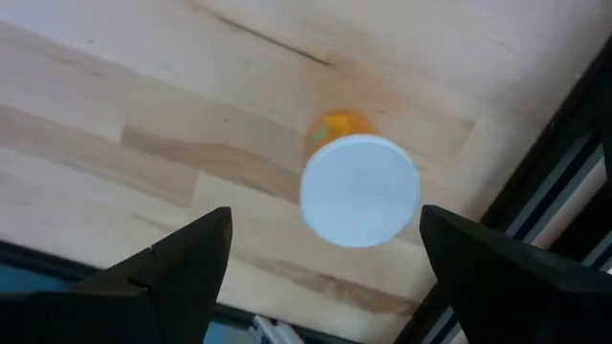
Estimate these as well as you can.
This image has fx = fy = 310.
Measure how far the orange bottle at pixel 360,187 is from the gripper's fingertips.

15 millimetres

